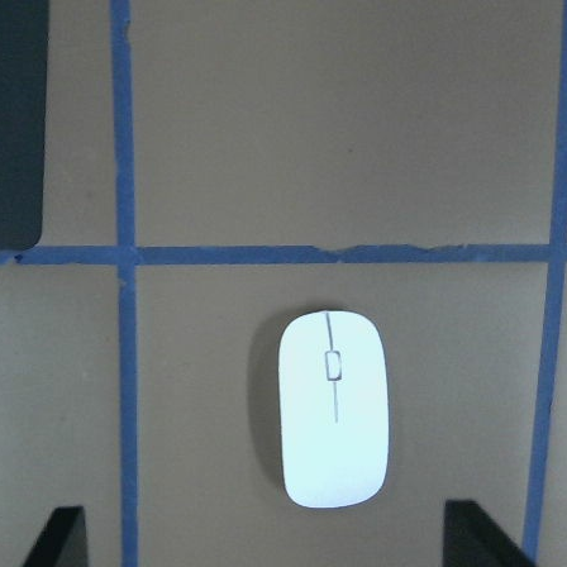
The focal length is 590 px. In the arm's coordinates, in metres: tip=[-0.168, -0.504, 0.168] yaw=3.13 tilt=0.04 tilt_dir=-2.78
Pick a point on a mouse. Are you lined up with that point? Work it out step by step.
Mouse: at (334, 404)
Going straight down, the gripper lands at: (229, 376)
Gap right in the picture ~ 0.054 m
Gap up in the picture ~ -0.011 m
Picture right, in the arm's axes = (cos(yaw), sin(yaw)) = (cos(3.13), sin(3.13)) = (-1.000, 0.012)
Picture up, in the arm's axes = (-sin(yaw), cos(yaw)) = (-0.012, -1.000)
Move = gap right * picture right + gap up * picture up = 0.054 * (-1.000, 0.012) + (-0.011) * (-0.012, -1.000) = (-0.054, 0.012) m
New position = tip + move = (-0.168, -0.504) + (-0.054, 0.012) = (-0.222, -0.492) m
Length of the move = sqrt((-0.054)**2 + 0.012**2) = 0.055 m
Lined up (within 0.02 m)? 0.055 >= 0.02, so no
